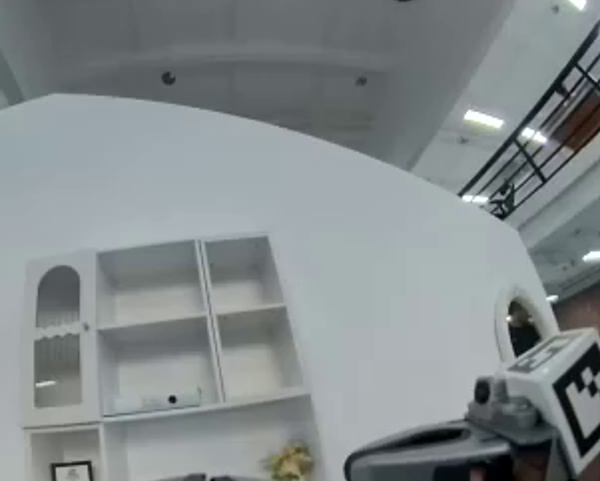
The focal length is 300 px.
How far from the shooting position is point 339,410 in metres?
1.12

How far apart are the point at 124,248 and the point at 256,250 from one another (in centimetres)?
53.4

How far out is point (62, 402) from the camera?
2.129 ft

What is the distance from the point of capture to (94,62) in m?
3.34

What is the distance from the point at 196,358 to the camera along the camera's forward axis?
108.2 cm

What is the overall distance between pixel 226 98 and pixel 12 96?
2.95m

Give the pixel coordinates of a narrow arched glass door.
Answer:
(56, 342)

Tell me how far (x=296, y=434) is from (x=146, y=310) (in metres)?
0.82

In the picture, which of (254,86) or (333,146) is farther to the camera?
(254,86)

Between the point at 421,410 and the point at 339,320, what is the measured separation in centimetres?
55.7

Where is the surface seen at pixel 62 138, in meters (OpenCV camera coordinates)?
(-1.487, -0.784, 1.637)

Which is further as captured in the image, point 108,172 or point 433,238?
point 433,238

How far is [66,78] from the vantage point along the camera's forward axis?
3.24 meters

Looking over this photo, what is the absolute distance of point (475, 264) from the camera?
1.87m

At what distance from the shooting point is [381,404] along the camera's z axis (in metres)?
1.19

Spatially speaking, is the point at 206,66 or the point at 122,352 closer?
the point at 122,352

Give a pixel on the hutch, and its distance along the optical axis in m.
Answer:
(188,338), 1.114 m

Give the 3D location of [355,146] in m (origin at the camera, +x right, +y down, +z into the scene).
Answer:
(1.056, -1.750, 5.923)

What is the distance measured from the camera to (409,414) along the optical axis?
3.933ft
